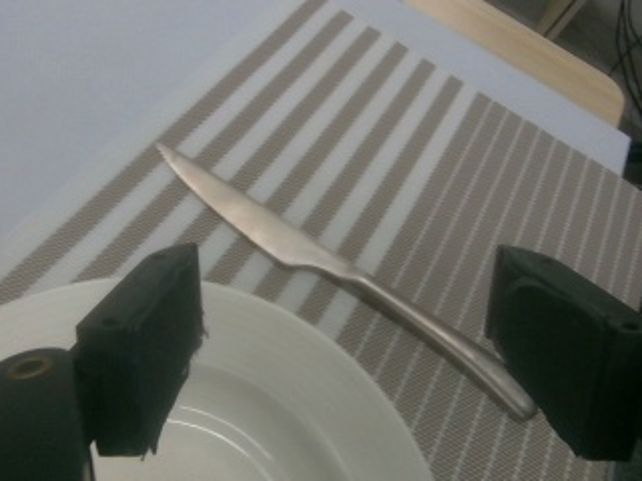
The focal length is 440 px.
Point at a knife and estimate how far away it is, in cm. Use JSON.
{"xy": [297, 251], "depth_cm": 22.5}
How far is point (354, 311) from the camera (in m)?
0.219
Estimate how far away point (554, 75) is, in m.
0.347
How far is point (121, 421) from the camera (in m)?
0.066
